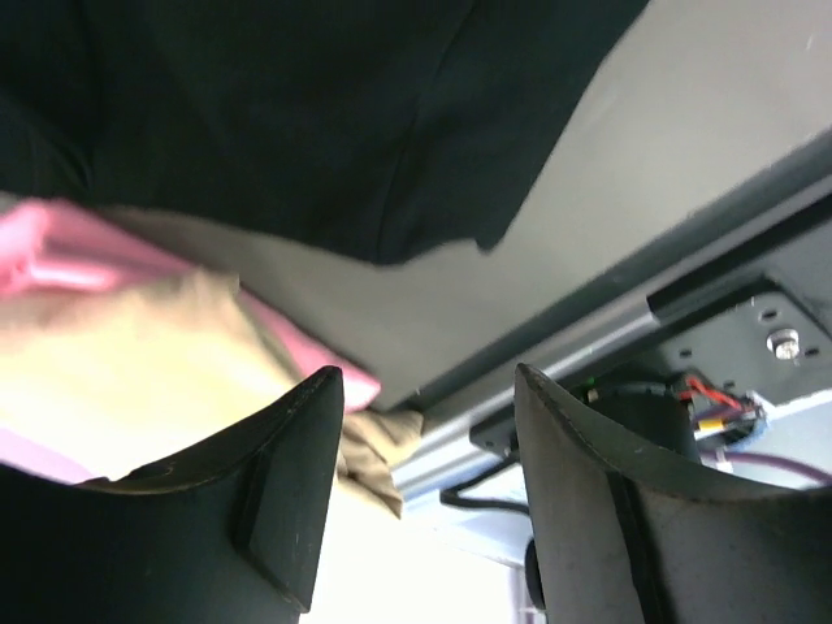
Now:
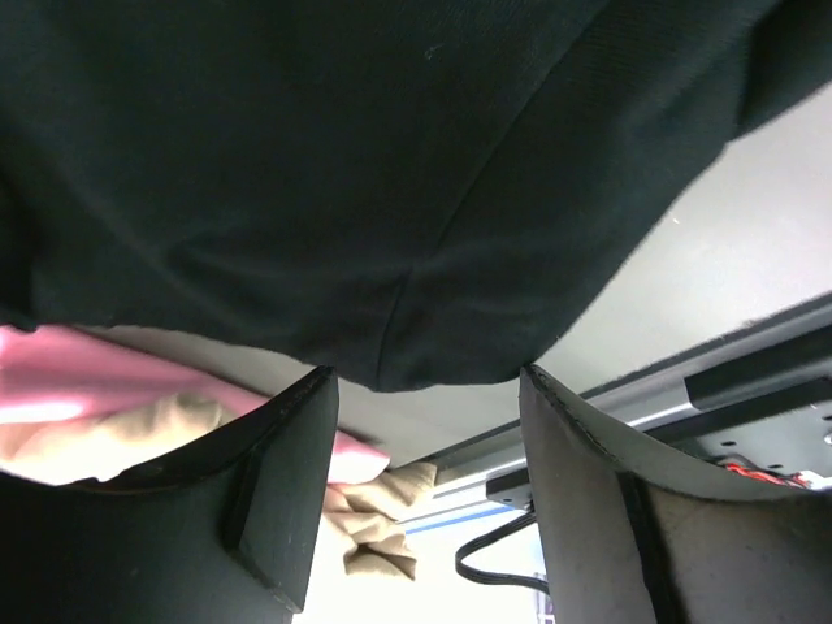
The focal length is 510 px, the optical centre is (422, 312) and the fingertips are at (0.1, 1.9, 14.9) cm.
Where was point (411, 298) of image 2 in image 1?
[414, 150]
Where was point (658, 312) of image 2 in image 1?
[618, 196]
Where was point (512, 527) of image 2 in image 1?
[493, 472]
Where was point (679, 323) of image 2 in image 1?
[636, 207]
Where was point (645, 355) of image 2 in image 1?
[610, 251]
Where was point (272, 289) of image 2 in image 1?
[296, 148]
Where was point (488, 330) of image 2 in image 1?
[474, 175]
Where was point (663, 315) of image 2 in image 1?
[622, 199]
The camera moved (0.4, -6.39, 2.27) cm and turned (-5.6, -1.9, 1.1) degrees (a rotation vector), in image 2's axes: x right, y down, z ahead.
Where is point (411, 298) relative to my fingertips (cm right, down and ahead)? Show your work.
Same point in image 1: (414, 150)
Lens distortion: small
With the camera's turn undone = (414, 150) rotated by (5.6, 1.9, -1.1) degrees = (427, 93)
Disparity in y = 93 - 298 = -205 px
Pixels from centre = 93 - 312 = -219 px
Depth = (focal length × move down - pixels from centre × move ahead) / disparity = (510 × (-6.39) - (-219) × 2.27) / (-205) = (-3258.9 - (-497.13)) / (-205) = -2761.77 / (-205) = 13.5 cm
Right of the camera = (x - centre x) × depth / focal length = (411 - 422) × 13.5 / 510 = -0.3 cm
Down from the camera = (y - centre y) × depth / focal length = (298 - 312) × 13.5 / 510 = -0.4 cm
From the fingertips = (right, down, depth) - fingertips = (-0.3, -0.4, 13.5) - (0.1, 1.9, 14.9) = (-0.4, -2.3, -1.4) cm
Between the fingers? no
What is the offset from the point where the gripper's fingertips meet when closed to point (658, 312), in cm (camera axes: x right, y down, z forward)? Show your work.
Same point in image 1: (618, 196)
Lens distortion: small
With the camera's turn undone = (618, 196) rotated by (5.6, 1.9, -1.1) degrees = (641, 136)
Disparity in y = 136 - 312 = -176 px
Pixels from centre = 136 - 312 = -176 px
Depth = (focal length × move down - pixels from centre × move ahead) / disparity = (510 × (-6.39) - (-176) × 2.27) / (-176) = (-3258.9 - (-399.52)) / (-176) = -2859.38 / (-176) = 16.2 cm
Right of the camera = (x - centre x) × depth / focal length = (658 - 422) × 16.2 / 510 = 7.5 cm
Down from the camera = (y - centre y) × depth / focal length = (312 - 312) × 16.2 / 510 = 0.0 cm
From the fingertips = (right, down, depth) - fingertips = (7.5, 0.0, 16.2) - (0.1, 1.9, 14.9) = (7.4, -1.9, 1.3) cm
Between the fingers? no
